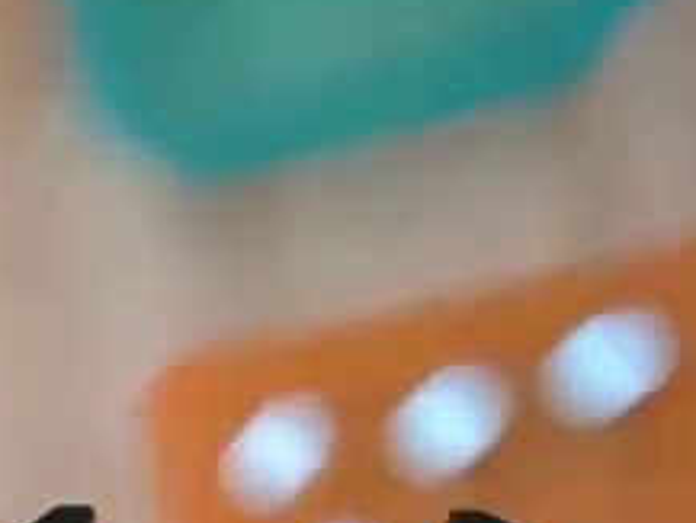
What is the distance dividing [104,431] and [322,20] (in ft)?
0.596

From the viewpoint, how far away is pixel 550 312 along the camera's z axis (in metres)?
0.378

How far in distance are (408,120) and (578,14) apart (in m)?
0.072

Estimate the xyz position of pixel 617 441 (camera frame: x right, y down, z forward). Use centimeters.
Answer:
(8.9, 6.1, 36.3)

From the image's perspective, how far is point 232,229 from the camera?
402mm

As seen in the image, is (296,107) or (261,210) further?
(261,210)

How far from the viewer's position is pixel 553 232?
0.388m

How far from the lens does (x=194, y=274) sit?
398 millimetres

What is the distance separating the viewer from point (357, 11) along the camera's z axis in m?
0.424

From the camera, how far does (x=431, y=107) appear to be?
0.382m

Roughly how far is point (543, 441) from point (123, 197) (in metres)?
0.185

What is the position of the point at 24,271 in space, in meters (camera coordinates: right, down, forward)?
(-0.131, 0.003, 0.407)

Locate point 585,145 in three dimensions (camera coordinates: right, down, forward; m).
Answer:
(0.082, -0.040, 0.396)

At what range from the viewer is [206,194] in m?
0.407

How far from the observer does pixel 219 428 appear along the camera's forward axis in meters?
0.378

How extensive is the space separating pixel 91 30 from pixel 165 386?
0.132 m

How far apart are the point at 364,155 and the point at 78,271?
0.119 meters

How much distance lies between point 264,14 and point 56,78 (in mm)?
90

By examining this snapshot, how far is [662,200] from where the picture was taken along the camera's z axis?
387 millimetres
